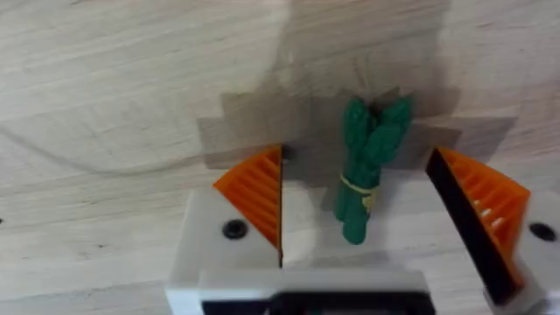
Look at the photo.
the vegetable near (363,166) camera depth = 0.19 metres
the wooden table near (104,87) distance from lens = 0.16 metres
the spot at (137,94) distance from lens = 0.16 metres
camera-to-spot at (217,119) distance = 0.17 metres
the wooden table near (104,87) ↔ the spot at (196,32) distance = 0.06 metres
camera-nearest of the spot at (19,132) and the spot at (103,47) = The spot at (103,47)
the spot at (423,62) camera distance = 0.16 metres
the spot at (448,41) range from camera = 0.15 metres
